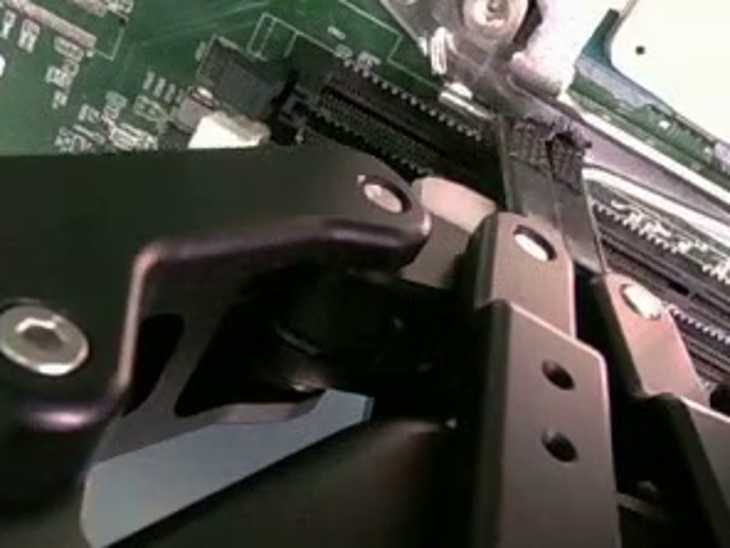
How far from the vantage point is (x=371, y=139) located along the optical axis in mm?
158

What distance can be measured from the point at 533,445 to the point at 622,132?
0.079m

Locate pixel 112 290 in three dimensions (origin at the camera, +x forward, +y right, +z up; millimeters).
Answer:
(84, -21, -2)

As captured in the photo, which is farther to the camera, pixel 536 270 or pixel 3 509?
pixel 536 270

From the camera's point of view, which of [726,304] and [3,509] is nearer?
[3,509]

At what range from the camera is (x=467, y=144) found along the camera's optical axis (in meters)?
0.159

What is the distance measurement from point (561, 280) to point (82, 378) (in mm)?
64

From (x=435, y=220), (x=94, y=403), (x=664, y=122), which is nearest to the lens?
(x=94, y=403)

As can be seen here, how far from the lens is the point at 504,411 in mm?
88

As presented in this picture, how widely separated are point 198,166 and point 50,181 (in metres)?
0.017

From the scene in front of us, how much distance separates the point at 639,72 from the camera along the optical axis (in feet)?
0.459

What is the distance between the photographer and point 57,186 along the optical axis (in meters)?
0.093

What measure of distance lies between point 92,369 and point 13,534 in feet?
0.045

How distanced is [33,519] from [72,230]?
0.026 metres

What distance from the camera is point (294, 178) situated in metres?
0.113

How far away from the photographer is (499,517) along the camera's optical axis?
0.075 metres

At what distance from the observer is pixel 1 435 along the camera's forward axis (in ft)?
0.232

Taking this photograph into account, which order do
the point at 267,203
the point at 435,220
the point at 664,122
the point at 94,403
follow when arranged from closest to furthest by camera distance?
the point at 94,403 < the point at 267,203 < the point at 435,220 < the point at 664,122

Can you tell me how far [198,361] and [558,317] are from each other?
41 millimetres

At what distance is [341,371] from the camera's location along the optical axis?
11.8cm

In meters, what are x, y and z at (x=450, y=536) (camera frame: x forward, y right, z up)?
(0.079, 0.007, -0.022)

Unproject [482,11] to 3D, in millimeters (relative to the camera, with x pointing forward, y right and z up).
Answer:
(142, 17, 37)

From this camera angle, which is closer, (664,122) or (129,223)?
(129,223)
